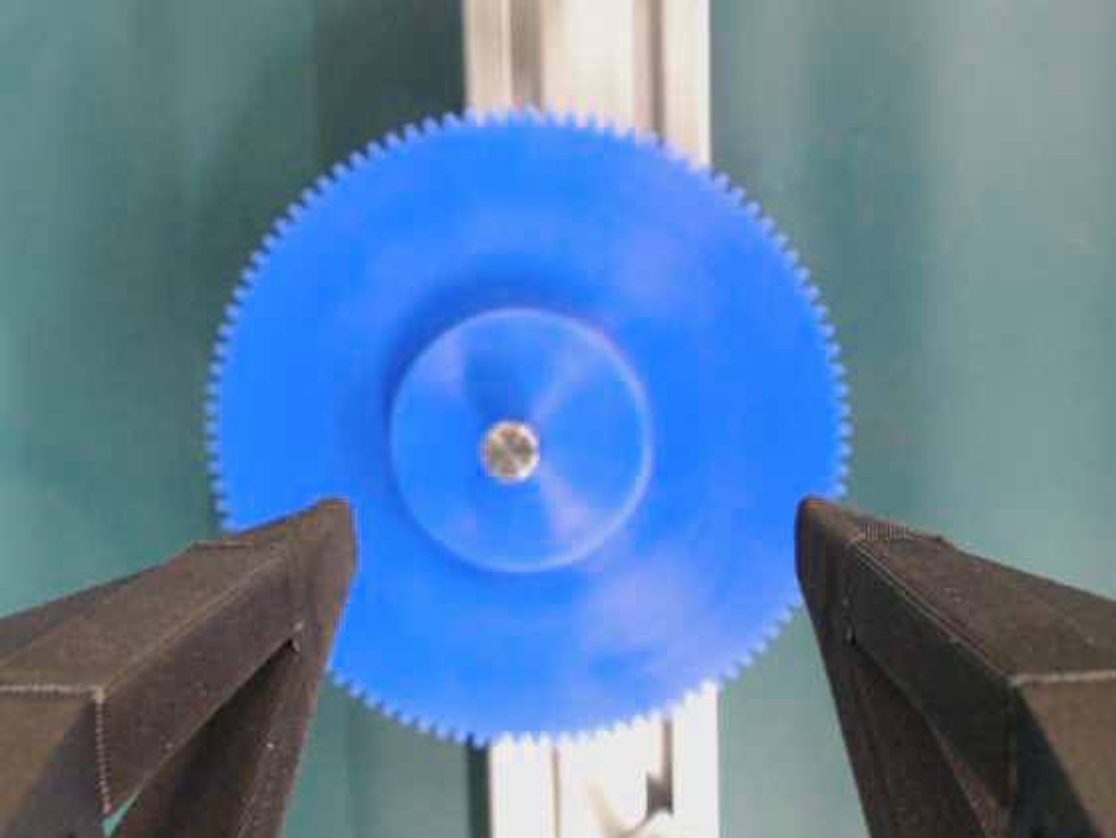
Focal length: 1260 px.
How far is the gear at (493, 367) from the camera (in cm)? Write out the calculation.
Actual size ≈ 14.6 cm
Edge pixels: (348, 168), (719, 678)
Apparent size = √((719 - 348)² + (678 - 168)²) = 631 px
Distance from the camera = focal length · actual size / apparent size = 1260 · 14.6 / 631 = 29.2 cm
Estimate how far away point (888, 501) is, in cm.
34.0
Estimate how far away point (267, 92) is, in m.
0.33
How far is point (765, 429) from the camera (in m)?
0.29
